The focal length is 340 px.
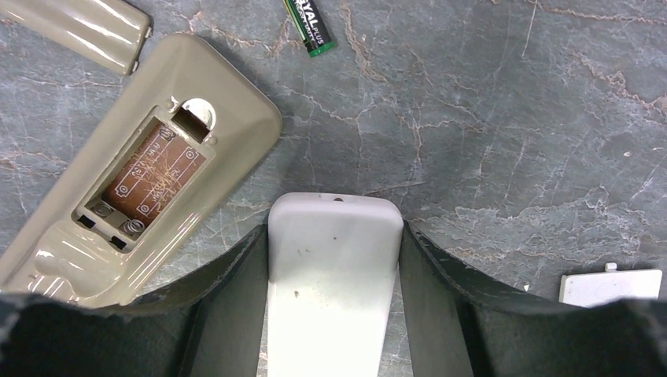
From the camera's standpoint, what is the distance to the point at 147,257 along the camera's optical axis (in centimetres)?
13.2

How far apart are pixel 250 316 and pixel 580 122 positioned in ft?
0.488

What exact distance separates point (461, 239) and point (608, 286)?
8.1 cm

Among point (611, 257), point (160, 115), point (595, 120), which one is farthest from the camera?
point (611, 257)

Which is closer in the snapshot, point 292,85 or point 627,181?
point 292,85

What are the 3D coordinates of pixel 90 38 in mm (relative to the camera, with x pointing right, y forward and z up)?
(-87, 118, 53)

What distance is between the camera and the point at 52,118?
13.0 cm

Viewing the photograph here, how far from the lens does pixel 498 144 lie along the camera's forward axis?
14.2cm

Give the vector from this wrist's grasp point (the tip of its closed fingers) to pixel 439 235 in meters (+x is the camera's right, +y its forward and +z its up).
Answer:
(0.048, 0.007, -0.003)

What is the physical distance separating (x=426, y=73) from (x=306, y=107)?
48 mm

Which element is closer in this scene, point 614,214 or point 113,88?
point 113,88

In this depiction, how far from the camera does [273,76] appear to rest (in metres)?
0.128

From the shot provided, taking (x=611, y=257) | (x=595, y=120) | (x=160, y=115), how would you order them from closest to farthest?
(x=160, y=115)
(x=595, y=120)
(x=611, y=257)

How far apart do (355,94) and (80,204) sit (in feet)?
0.356

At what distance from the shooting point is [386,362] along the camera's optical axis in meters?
0.183

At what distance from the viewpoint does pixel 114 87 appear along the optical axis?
0.416 ft

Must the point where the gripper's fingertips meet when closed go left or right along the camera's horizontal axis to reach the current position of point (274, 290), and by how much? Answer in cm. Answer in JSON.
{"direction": "left", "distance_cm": 2.5}

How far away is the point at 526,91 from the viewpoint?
0.134 meters

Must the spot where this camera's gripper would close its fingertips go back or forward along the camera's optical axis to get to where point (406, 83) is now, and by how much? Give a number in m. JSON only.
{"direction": "back", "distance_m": 0.018}

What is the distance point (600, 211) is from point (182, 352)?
0.585 feet

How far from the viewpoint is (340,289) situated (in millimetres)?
141

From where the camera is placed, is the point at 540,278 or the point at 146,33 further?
the point at 540,278

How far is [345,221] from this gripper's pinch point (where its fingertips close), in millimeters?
22

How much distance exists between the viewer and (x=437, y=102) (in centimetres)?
13.4

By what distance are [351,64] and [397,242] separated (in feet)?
0.232

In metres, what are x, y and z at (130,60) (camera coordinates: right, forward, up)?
(-0.076, 0.122, 0.047)

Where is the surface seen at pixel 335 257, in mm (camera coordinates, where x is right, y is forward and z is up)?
(-1, 135, -27)
